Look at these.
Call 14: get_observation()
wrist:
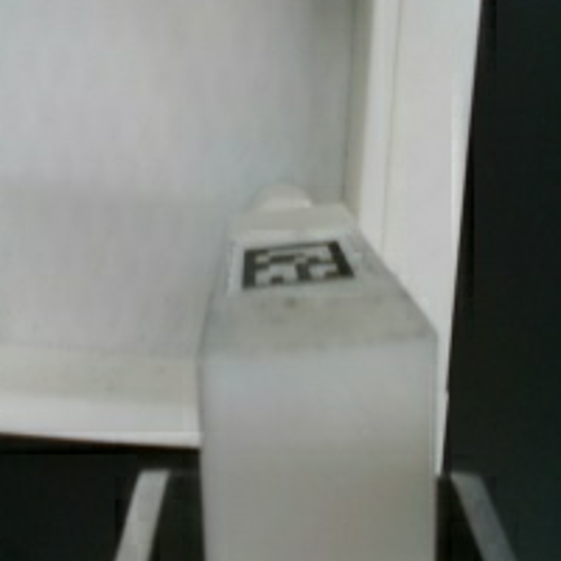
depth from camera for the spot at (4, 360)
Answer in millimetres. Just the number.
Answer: 139
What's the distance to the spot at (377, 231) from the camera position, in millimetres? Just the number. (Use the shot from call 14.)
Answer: 120
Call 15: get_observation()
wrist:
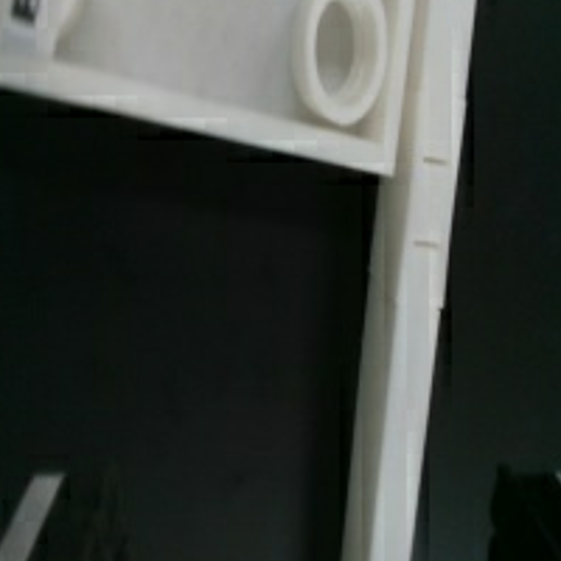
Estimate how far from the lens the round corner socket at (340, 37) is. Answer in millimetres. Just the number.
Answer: 191
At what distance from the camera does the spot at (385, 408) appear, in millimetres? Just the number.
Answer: 198
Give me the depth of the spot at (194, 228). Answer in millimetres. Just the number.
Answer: 196
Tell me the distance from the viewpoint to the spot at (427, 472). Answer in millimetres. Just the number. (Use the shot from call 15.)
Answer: 242
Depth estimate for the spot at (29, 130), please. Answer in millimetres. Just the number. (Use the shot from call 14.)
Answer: 138
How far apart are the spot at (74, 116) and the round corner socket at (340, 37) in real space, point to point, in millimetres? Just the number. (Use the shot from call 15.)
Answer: 112
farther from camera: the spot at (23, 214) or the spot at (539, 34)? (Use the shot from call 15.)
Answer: spot at (539, 34)
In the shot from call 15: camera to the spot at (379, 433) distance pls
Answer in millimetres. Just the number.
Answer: 201
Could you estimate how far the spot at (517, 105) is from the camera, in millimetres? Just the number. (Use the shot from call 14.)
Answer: 146
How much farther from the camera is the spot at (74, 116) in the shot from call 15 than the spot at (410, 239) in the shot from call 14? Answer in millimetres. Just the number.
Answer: 59
